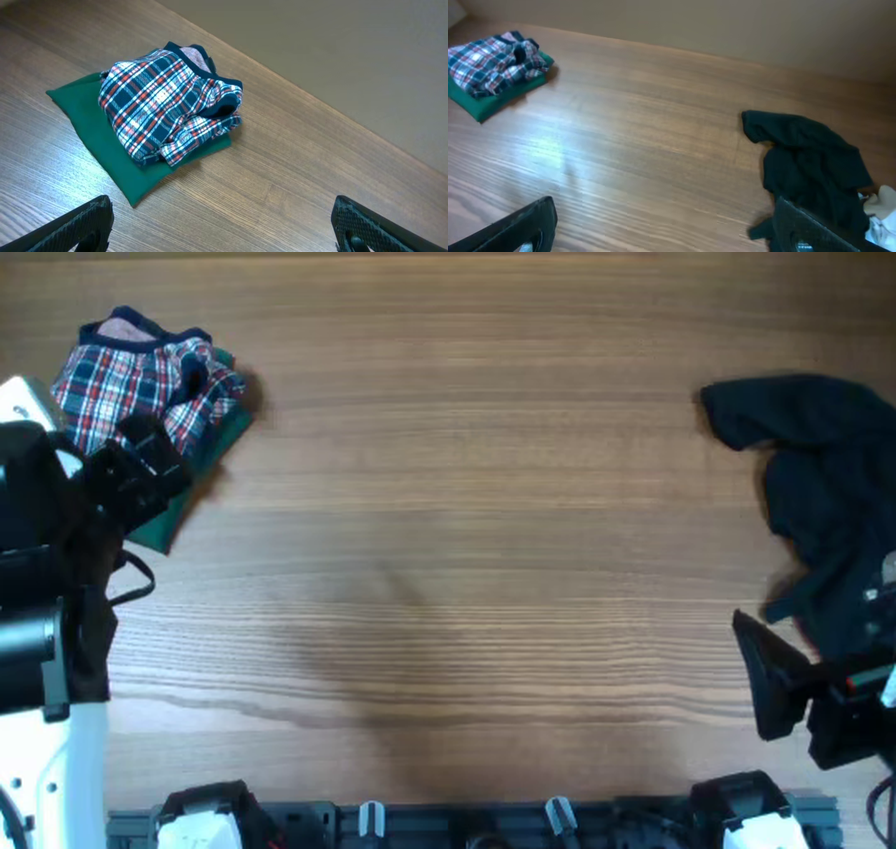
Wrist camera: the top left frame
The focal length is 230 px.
To line the gripper up with the folded plaid garment seen at <168, 104>, it needs to move 8.5cm left.
The folded green garment seen at <104, 151> is positioned to the gripper's left.
From the lens, the folded green garment seen at <104, 151> is about 35.8cm away.
The axial distance from the jaws to the folded plaid garment seen at <168, 104> is 25.4cm.
